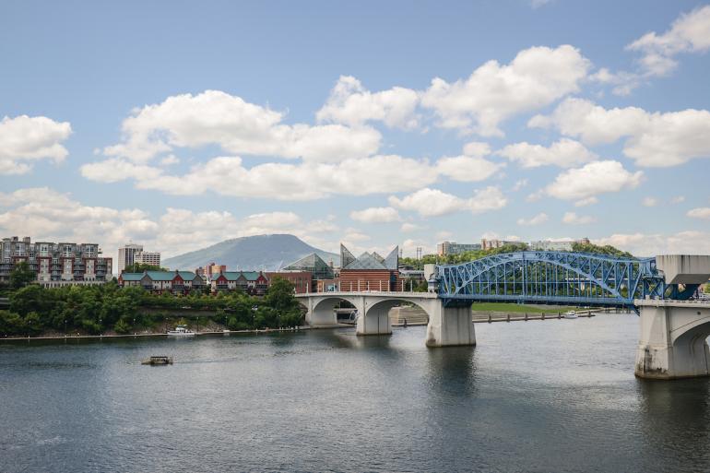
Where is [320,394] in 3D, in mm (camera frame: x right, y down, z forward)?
(-4309, 19648, 76812)

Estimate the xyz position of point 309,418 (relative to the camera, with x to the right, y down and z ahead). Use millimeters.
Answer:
(-4785, 19044, 64625)

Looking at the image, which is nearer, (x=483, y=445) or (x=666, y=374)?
(x=483, y=445)

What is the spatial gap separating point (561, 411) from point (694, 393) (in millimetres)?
18104

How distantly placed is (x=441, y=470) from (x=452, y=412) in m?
18.4

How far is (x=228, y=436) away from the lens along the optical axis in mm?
58062

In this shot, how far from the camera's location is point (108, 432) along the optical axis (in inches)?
2333

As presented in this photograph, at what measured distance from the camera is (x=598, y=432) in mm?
57594

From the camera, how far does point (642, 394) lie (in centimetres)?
7188

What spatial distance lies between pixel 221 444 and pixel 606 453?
33.4 meters

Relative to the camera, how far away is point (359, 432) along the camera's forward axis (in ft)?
194

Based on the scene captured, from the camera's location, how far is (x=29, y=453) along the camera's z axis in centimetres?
5328

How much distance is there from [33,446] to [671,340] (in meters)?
72.6

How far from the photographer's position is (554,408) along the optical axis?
67.1 metres

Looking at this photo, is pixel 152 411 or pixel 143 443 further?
pixel 152 411

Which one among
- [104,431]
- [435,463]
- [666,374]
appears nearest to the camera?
[435,463]

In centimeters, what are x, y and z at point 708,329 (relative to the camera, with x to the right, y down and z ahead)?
(4428, 1166, 7719)

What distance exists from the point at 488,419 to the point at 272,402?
25.0 m

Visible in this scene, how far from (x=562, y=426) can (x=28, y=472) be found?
156ft

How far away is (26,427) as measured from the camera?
60969mm

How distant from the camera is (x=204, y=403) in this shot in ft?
234

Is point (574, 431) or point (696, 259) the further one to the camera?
point (696, 259)

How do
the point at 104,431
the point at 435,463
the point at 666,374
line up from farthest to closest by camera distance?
the point at 666,374
the point at 104,431
the point at 435,463
